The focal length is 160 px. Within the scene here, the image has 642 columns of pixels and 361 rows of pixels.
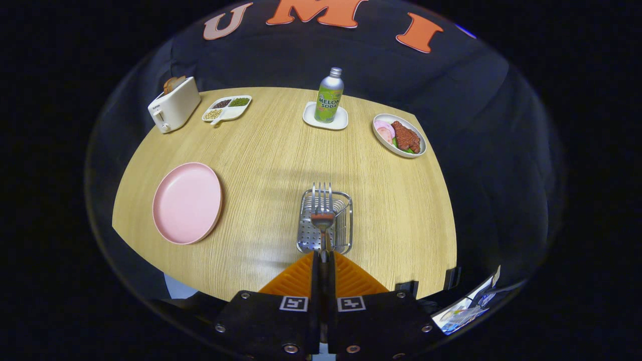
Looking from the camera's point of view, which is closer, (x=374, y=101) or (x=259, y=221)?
(x=259, y=221)

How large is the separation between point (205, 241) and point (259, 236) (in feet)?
0.409

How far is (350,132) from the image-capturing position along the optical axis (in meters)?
0.458

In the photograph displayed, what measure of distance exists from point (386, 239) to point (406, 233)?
5.5 cm

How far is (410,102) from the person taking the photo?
0.601m

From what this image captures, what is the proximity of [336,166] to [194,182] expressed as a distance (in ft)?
1.132

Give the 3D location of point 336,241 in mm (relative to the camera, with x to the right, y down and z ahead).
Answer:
(21, 114, 287)

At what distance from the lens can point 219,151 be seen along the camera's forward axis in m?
0.355

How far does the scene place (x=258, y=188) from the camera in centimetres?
32.7

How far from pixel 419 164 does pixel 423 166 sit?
0.017m

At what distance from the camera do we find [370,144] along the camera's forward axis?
44.7 cm

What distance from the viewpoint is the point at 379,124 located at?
474 mm

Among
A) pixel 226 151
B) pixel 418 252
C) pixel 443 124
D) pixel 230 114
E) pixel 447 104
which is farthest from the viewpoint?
pixel 443 124

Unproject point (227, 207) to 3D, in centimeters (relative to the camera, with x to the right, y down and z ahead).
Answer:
(-20.0, 4.8, 29.4)

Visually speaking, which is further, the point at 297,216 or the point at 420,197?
the point at 420,197

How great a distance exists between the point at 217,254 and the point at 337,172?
33.4 cm

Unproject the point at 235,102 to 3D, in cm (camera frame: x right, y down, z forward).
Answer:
(-31.7, -34.2, 44.2)

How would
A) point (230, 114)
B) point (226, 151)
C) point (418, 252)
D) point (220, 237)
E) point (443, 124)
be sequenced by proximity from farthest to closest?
point (443, 124) > point (230, 114) > point (226, 151) > point (418, 252) > point (220, 237)

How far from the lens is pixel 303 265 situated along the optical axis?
111 mm

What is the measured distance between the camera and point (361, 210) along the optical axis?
34.3 cm

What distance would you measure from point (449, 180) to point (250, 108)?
102.2 centimetres

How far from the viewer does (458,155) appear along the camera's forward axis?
0.645m
